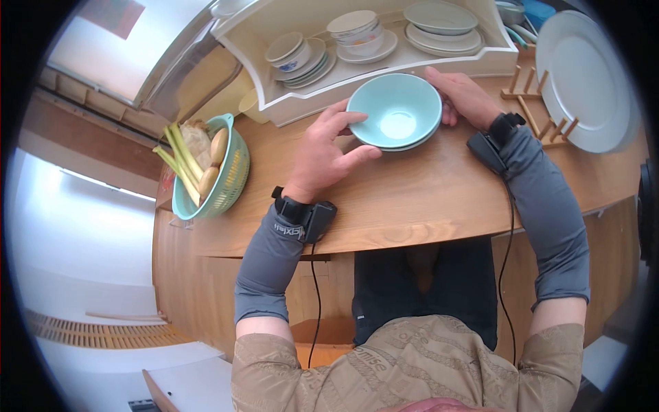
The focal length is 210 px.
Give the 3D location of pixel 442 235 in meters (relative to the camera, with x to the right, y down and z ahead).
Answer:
(0.159, 0.034, 0.280)

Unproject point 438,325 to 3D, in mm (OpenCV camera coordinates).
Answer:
(215, 231, 346)

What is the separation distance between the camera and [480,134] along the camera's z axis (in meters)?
0.24

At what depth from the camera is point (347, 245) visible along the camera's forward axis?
335mm

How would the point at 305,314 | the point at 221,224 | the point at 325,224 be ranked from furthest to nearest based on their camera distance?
the point at 305,314 → the point at 221,224 → the point at 325,224

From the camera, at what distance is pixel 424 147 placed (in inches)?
12.30

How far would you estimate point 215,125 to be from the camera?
17.31 inches

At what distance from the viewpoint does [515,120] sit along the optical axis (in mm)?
188

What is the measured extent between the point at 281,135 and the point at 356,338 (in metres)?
0.57

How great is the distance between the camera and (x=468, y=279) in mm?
452

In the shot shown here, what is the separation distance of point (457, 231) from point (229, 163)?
0.42m

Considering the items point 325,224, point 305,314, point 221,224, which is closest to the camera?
point 325,224

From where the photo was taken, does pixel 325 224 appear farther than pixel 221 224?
No

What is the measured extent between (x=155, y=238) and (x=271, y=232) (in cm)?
400.4

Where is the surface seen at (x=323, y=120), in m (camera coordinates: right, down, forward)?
(-0.015, -0.135, 0.288)

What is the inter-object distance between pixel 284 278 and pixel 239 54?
495 mm

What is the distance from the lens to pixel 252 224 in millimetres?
446

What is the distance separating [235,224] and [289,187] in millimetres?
245

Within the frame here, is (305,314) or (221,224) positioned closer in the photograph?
(221,224)

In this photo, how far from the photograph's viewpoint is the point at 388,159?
0.33 m

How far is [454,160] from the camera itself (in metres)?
0.29

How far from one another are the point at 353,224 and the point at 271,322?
8.25 inches
